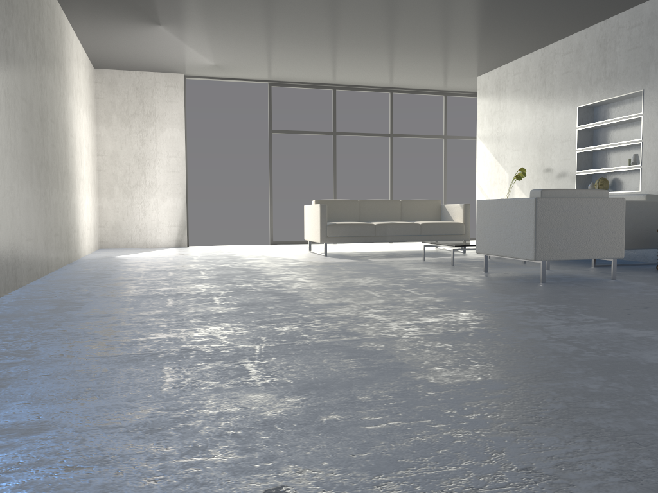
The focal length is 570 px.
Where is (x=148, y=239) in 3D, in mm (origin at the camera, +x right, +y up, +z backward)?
(-2600, 106, -8191)

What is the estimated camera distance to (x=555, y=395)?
1540 mm

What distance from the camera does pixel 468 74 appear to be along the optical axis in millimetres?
8337

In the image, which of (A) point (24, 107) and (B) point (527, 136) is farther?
(B) point (527, 136)

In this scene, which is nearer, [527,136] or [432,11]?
[432,11]

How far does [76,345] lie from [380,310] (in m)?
1.42

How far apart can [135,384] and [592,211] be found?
11.3ft

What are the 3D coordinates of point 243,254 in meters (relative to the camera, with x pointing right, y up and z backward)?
(-1.02, -0.10, -6.81)

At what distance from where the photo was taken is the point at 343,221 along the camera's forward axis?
7.09 m

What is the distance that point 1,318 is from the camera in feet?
8.96

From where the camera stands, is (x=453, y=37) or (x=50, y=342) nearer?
(x=50, y=342)

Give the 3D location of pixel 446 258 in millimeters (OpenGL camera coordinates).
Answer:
(1256, -127, -6101)

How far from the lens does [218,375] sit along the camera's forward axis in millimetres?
1744

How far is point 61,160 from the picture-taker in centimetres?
537

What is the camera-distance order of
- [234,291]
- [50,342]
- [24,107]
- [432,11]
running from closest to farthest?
1. [50,342]
2. [234,291]
3. [24,107]
4. [432,11]

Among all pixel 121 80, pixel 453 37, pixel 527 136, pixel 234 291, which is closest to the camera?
pixel 234 291

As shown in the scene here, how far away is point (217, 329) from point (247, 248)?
5.51 meters

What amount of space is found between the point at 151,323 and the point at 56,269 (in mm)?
2941

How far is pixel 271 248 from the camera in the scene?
25.8 ft

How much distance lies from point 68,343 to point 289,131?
697 cm

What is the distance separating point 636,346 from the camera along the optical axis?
2087 mm

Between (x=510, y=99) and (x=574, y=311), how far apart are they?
548 cm

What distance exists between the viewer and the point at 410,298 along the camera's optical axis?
10.8 ft
